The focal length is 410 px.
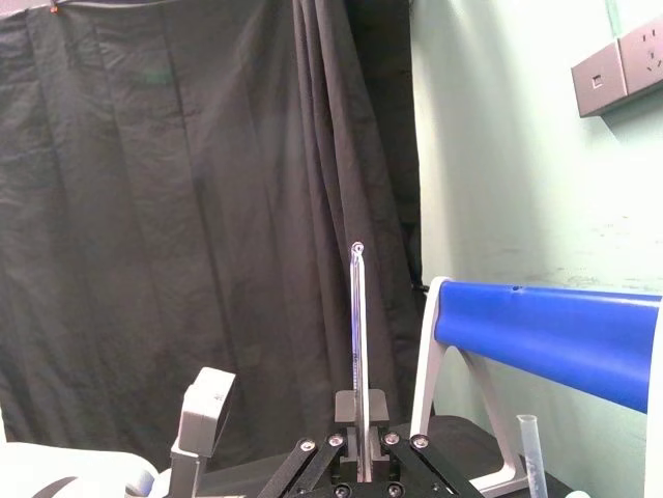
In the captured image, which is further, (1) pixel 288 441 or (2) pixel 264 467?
(1) pixel 288 441

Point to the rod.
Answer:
(358, 332)

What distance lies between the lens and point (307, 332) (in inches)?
43.98

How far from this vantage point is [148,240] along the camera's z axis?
1.145 meters

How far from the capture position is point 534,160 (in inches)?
32.82

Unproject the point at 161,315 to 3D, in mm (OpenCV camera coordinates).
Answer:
(-491, 170, 1145)

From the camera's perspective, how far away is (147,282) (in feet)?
3.755

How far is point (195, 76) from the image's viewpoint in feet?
3.779

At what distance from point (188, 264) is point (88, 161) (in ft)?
1.336

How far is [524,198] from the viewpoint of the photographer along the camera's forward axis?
87.8cm

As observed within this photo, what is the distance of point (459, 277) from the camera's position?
119.3cm

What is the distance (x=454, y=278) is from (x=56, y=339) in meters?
1.158

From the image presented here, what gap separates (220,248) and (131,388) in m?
0.468

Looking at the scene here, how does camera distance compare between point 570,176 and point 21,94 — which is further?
point 21,94

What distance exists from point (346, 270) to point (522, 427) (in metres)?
0.608

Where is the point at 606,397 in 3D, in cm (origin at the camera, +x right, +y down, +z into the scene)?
(17.6, 9.2, 26.2)

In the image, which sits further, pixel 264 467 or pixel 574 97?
pixel 574 97

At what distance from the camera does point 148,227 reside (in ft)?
3.756
